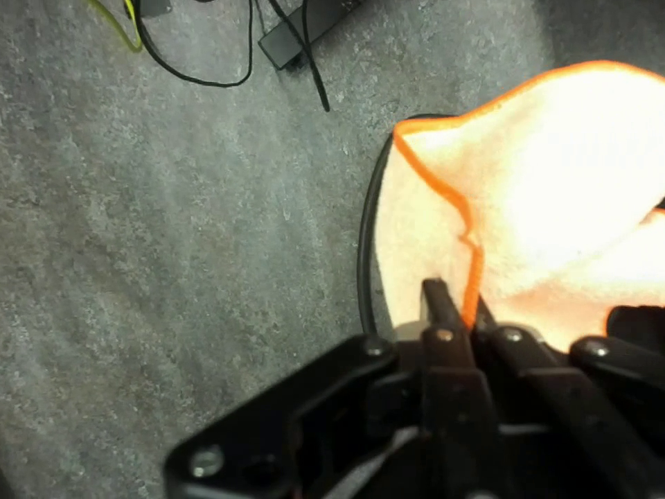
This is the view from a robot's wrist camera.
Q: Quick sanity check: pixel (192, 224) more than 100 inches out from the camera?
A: No
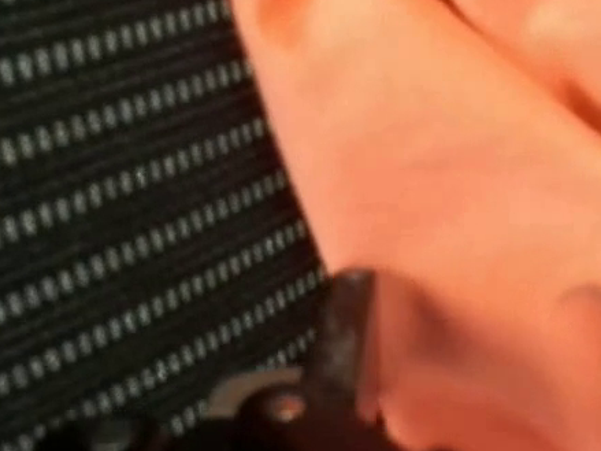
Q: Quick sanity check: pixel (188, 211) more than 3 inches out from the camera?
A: Yes
